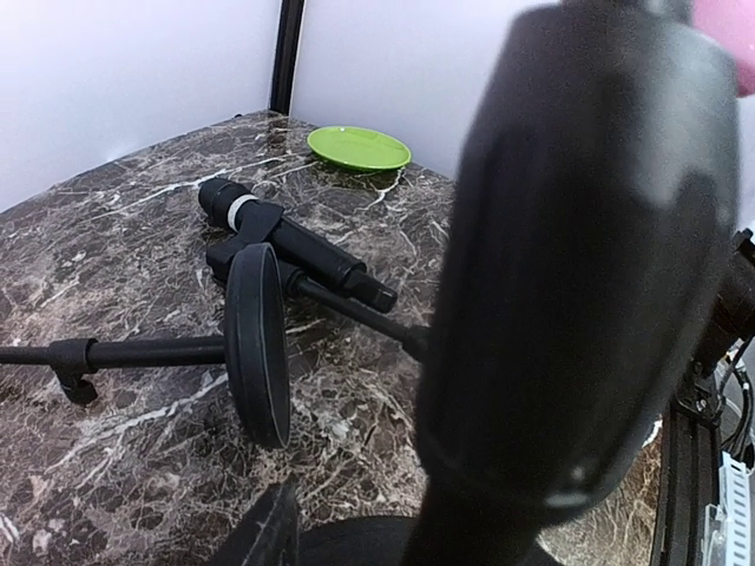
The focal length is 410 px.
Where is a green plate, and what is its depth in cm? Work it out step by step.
Position in the image: (355, 147)
Endpoints: (308, 139), (411, 158)
Size in the image = √((411 − 308)² + (158 − 139)²) = 105 px
Physical size ≈ 15.1 cm
Distance from the camera = focal length × physical size ÷ size in the image = 410 × 15.1 ÷ 105 = 59.0 cm
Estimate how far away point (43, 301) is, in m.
0.266
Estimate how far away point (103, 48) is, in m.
0.384
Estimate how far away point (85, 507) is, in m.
0.167
